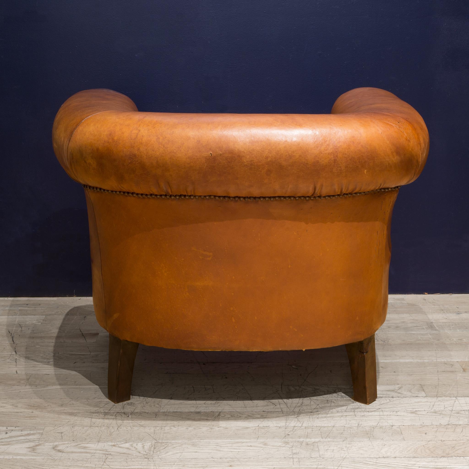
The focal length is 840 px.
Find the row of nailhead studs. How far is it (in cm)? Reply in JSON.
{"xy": [235, 198], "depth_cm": 189.1}
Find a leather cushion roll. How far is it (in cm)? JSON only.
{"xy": [241, 147], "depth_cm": 180.8}
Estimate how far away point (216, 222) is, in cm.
192.1
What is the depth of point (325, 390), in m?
2.255
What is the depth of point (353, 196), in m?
1.926
